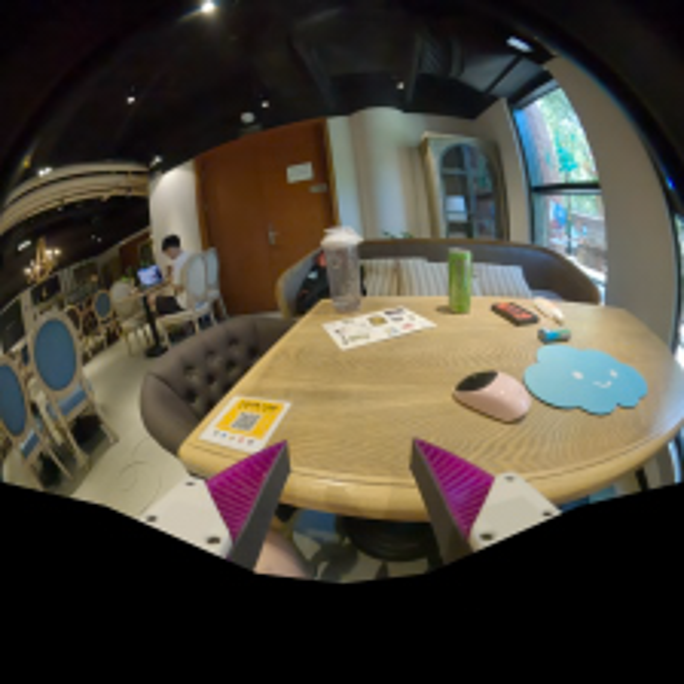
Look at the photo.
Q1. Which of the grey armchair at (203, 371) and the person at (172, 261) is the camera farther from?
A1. person

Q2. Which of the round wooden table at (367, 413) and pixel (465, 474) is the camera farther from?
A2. round wooden table at (367, 413)

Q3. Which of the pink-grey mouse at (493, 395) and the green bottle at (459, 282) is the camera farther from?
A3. green bottle

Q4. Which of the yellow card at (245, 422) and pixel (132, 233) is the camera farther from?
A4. pixel (132, 233)

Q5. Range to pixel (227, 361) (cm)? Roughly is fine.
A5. 81

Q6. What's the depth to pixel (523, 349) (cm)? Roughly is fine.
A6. 41

